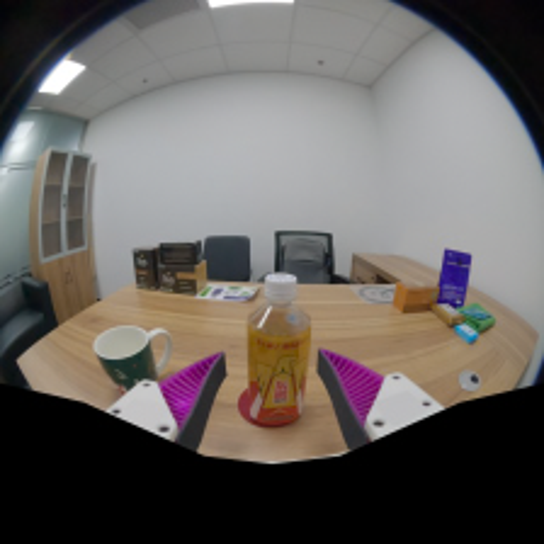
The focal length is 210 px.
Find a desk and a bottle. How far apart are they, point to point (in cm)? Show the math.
Desk: at (389, 329), depth ≈ 44.4 cm
Bottle: at (278, 348), depth ≈ 16.7 cm
Offset across the image ≈ 28.8 cm
Depth offset = 44.4 - 16.7 = 27.7 cm
Distance = sqrt(offset across the image^2 + depth offset^2) = sqrt(28.8^2 + 27.7^2) = 40.0 cm
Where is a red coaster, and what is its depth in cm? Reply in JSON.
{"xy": [244, 406], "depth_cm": 22.9}
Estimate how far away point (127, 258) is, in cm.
181.6
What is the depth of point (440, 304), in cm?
48.9
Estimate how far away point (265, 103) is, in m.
1.502
